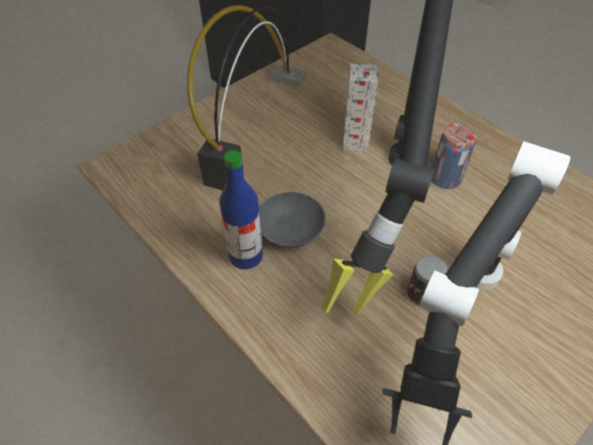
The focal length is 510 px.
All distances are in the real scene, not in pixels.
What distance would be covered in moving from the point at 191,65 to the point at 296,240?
44.7cm

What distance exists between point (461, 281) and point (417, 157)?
0.211 metres

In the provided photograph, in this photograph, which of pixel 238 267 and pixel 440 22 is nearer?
pixel 440 22

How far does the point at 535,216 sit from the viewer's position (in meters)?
1.194

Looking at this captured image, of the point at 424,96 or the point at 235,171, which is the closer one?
the point at 424,96

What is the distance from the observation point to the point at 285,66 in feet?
4.924

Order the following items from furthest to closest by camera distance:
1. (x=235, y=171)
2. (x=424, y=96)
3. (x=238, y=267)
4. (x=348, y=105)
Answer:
(x=348, y=105) → (x=238, y=267) → (x=235, y=171) → (x=424, y=96)

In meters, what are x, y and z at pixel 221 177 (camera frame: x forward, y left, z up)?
(1.205, 0.179, 0.109)

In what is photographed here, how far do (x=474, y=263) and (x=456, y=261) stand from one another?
26 mm

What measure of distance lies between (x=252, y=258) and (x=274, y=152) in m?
0.368

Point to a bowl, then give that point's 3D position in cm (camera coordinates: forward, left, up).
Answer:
(292,219), at (118.3, 1.1, 0.7)

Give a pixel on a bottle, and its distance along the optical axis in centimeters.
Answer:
(240, 216), 96.0 centimeters

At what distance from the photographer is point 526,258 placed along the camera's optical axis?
3.668 ft

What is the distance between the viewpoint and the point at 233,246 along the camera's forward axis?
1040mm

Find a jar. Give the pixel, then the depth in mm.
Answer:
(453,156), 1160 mm

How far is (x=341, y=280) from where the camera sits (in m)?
0.852

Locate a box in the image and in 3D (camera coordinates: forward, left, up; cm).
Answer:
[360, 106], at (122.4, -15.3, 27.9)

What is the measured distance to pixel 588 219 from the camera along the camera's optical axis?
1189mm

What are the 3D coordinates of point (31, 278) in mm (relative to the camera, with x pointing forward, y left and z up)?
(1866, 993, -211)

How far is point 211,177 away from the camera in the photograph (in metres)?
1.219

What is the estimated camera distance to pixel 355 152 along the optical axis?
1331mm
